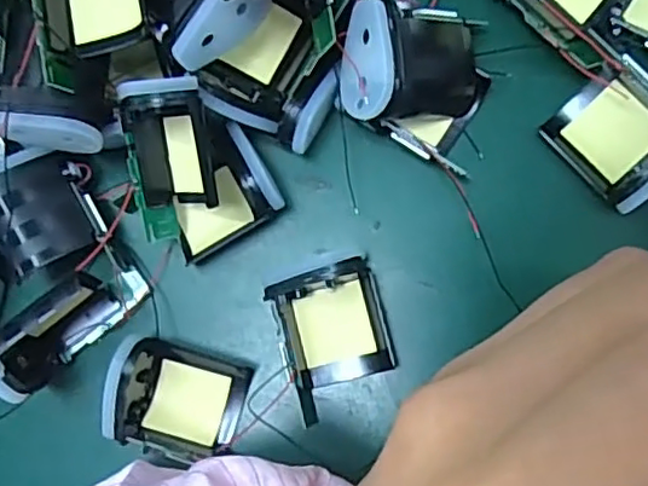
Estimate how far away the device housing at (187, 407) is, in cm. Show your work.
Endpoints: (105, 380), (239, 421)
Actual size ≈ 4.7 cm
Size in the image = √((239 - 105)² + (421 - 380)²) = 140 px
Focal length ≈ 720 px
Depth = focal length × actual size / size in the image = 720 × 4.7 / 140 = 24.2 cm
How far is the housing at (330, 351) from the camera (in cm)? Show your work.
Endpoints: (272, 283), (317, 423)
Actual size ≈ 4.9 cm
Size in the image = √((317 - 272)² + (423 - 283)²) = 147 px
Depth = focal length × actual size / size in the image = 720 × 4.9 / 147 = 24.0 cm
